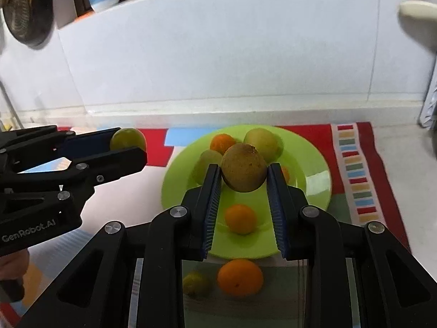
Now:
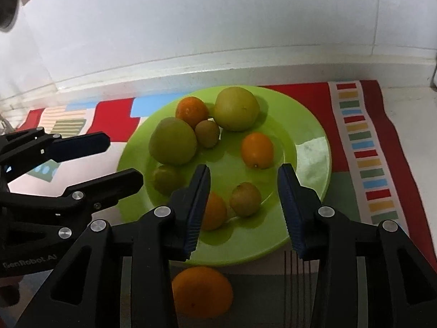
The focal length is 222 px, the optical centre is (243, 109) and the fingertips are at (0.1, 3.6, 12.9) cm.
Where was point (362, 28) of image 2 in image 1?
[360, 79]
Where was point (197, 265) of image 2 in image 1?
[235, 260]
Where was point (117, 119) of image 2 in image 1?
[152, 146]
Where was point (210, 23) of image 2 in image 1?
[239, 73]
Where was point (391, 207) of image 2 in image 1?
[376, 219]
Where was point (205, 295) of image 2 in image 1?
[245, 279]
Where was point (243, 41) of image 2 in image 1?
[264, 89]
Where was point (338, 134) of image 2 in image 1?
[337, 165]
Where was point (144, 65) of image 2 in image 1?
[178, 102]
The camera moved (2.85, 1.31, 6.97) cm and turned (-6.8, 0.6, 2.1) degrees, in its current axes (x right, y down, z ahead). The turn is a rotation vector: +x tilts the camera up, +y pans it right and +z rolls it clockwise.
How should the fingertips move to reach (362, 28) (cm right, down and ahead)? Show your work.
In image 1: (360, 79)
Lens distortion: too large to triangulate
Depth by eye ~ 25.1 cm
Right of the camera ~ 15.8 cm
Down from the camera ~ -10.9 cm
Offset = (right, down, depth) - fingertips = (15.8, -10.9, 25.1) - (0.1, 3.6, 12.9) = (15.7, -14.5, 12.2) cm
Between the fingers? no
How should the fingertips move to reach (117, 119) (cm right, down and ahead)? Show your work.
In image 1: (152, 146)
Lens distortion: too large to triangulate
Depth by eye ~ 30.1 cm
Right of the camera ~ -19.4 cm
Down from the camera ~ 1.4 cm
Offset = (right, down, depth) - fingertips = (-19.4, 1.4, 30.1) - (0.1, 3.6, 12.9) = (-19.5, -2.2, 17.2) cm
Between the fingers? no
